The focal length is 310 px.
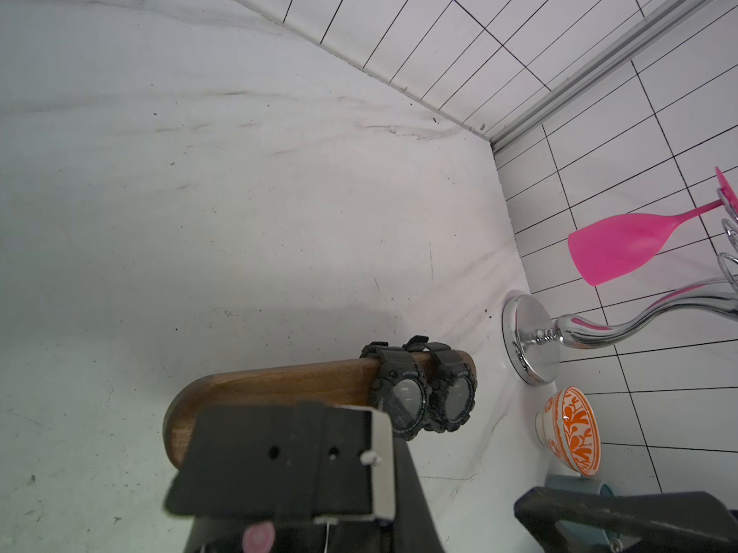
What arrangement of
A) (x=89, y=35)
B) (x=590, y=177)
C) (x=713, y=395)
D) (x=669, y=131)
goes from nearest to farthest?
(x=89, y=35)
(x=713, y=395)
(x=669, y=131)
(x=590, y=177)

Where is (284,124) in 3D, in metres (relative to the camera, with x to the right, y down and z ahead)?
(-0.096, -0.164, 0.362)

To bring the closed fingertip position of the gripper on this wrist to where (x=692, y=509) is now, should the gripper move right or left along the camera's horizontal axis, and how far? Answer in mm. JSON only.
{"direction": "right", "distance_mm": 124}

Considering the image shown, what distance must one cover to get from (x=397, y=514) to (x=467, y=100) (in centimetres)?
68.9

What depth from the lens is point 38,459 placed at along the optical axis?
18.5 cm

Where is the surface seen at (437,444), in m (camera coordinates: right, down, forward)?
(0.081, 0.183, 0.359)

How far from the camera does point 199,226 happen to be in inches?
10.78

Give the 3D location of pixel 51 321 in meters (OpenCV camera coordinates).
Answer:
(-0.201, 0.027, 0.204)

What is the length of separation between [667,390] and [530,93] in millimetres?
559

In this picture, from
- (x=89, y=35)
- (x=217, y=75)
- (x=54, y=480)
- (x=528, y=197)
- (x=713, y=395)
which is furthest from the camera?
(x=528, y=197)

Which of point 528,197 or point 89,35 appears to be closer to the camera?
point 89,35

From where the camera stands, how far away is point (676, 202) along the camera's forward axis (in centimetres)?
48.6

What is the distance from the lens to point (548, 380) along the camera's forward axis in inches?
19.81

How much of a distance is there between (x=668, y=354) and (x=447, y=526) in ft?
1.477

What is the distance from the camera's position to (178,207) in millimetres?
268

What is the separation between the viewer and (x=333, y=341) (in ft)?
1.043

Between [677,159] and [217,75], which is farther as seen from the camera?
[677,159]

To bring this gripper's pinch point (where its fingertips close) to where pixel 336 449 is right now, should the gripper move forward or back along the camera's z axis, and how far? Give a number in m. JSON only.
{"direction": "back", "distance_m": 0.026}

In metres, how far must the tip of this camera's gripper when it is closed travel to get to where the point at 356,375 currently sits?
0.131

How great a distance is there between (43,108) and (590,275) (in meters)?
0.587

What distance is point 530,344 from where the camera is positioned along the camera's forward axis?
50.2 centimetres

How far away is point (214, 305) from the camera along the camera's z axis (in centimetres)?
26.3

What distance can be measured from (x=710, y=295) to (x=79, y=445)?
0.629 m

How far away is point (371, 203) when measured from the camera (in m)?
0.412

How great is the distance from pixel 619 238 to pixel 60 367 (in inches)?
22.45

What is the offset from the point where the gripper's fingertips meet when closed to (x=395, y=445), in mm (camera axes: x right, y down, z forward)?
(4, -6, -7)

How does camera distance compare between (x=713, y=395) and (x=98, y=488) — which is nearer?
(x=98, y=488)
